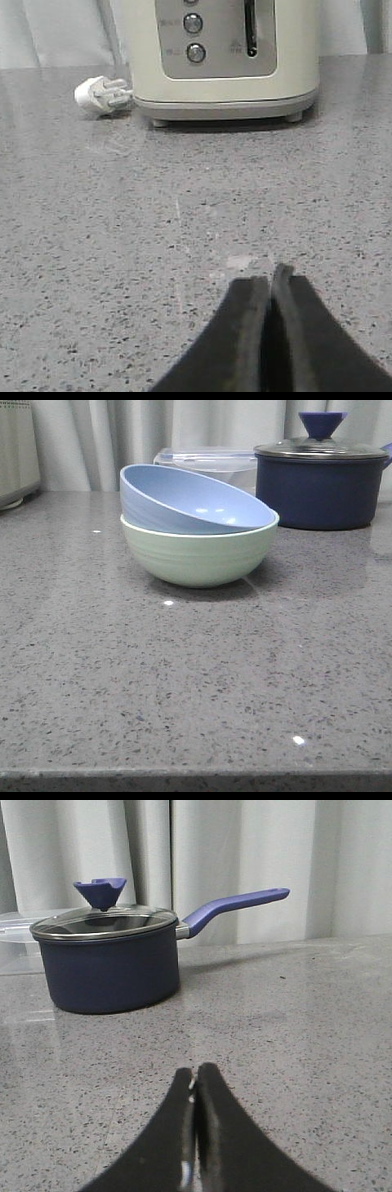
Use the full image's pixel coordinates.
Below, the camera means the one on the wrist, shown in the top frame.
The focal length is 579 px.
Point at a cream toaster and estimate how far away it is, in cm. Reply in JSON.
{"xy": [220, 24], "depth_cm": 40.8}
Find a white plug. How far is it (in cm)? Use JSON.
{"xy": [103, 95], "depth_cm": 48.1}
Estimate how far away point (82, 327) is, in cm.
24.2
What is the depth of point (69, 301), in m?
0.259
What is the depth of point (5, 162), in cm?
41.4
